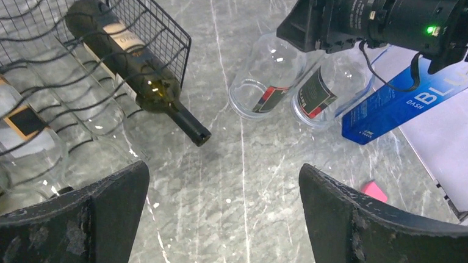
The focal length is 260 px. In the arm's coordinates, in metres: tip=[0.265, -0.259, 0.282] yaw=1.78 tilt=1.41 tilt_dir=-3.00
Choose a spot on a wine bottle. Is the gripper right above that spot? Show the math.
Wine bottle: pixel (152, 85)
Spot straight below the gripper: (163, 235)
Offset right in the image ≈ -0.052 m
Offset up in the image ≈ 0.198 m
Image right, in the arm's axes = (cos(yaw), sin(yaw)) = (cos(1.78), sin(1.78)) = (-0.208, 0.978)
Image up, in the arm's axes = (-sin(yaw), cos(yaw)) = (-0.978, -0.208)
Move = offset right × image right + offset up × image up = -0.052 × (-0.208, 0.978) + 0.198 × (-0.978, -0.208) = (-0.183, -0.092) m
Target = tip + move = (0.265, -0.259) + (-0.183, -0.092) = (0.082, -0.351) m
Length of the move = √((-0.183)² + (-0.092)²) = 0.205 m
Lined up (within 0.02 m)? 0.205 ≥ 0.02, so no
